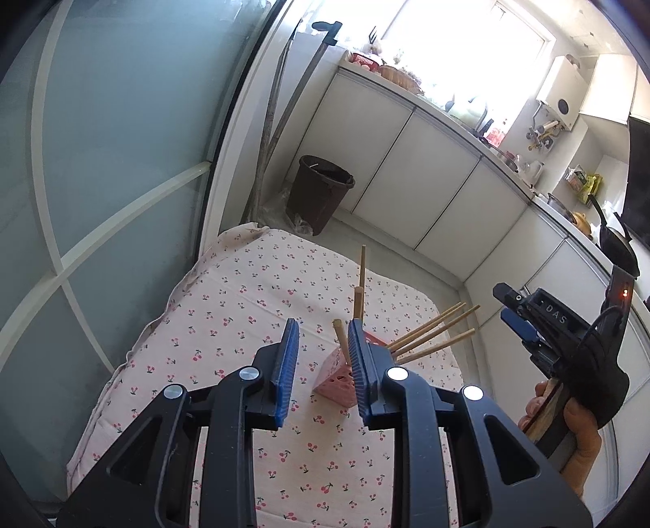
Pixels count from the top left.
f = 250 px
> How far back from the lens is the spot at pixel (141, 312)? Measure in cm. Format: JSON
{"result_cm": 30.1}
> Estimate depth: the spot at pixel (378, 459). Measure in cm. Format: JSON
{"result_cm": 29.1}
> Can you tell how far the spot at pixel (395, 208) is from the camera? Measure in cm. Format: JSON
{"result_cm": 124.2}
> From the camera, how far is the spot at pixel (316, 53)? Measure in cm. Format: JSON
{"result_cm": 42.8}
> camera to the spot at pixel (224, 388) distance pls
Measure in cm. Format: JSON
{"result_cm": 6.9}
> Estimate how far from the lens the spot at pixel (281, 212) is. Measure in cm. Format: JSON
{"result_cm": 104.5}
